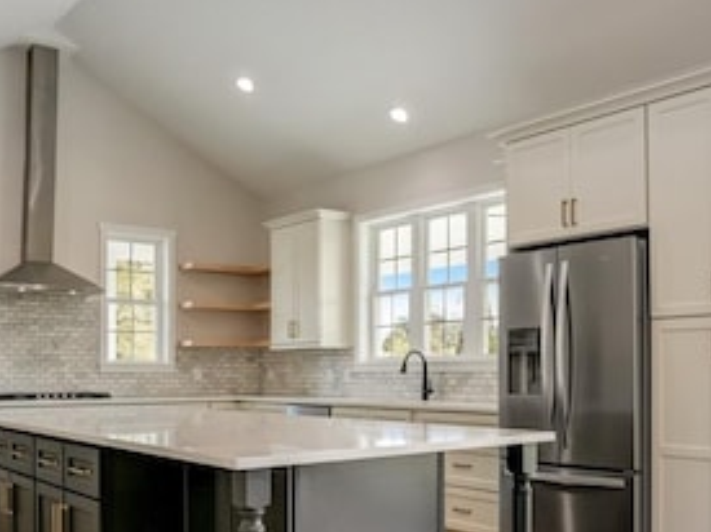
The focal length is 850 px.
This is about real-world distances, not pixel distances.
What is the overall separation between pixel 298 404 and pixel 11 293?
8.20ft

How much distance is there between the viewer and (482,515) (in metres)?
5.06

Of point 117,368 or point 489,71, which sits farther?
point 117,368

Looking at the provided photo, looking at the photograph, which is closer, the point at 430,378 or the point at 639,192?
the point at 639,192

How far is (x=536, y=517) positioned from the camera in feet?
14.3

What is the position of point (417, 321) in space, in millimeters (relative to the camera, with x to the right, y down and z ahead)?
(489, 451, 6659)

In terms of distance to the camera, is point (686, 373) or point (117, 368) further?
point (117, 368)

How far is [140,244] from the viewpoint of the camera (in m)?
7.81

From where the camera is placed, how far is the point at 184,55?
22.2 feet

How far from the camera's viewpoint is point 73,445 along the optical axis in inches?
129

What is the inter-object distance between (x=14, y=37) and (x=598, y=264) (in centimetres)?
502

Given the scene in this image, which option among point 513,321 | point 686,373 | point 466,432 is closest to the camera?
point 466,432

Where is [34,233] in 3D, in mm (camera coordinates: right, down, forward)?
(-2568, -229, 7050)

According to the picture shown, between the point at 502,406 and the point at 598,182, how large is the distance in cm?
130

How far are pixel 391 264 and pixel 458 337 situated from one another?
103cm

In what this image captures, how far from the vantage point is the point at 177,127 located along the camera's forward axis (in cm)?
790

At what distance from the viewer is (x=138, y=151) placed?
7835 mm

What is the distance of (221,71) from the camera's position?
267 inches

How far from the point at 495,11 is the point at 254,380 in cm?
446

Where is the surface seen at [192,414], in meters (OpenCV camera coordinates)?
(-0.81, 0.75, 4.21)

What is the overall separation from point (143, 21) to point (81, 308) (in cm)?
238

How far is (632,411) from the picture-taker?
4.05m

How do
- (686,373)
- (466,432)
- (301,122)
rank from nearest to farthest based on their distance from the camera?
(466,432), (686,373), (301,122)
